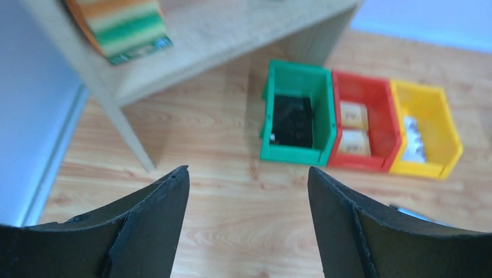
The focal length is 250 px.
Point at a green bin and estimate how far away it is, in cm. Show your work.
Location: (299, 80)
Edges: (294, 163), (304, 65)
Apparent size = sqrt((304 - 294)^2 + (163 - 65)^2) = 99 px
True size ≈ 18.5 cm
Distance from the camera = focal length * true size / apparent size = 250 * 18.5 / 99 = 46.7 cm
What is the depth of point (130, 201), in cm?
9.0
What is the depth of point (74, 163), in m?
0.413
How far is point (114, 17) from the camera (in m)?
0.225
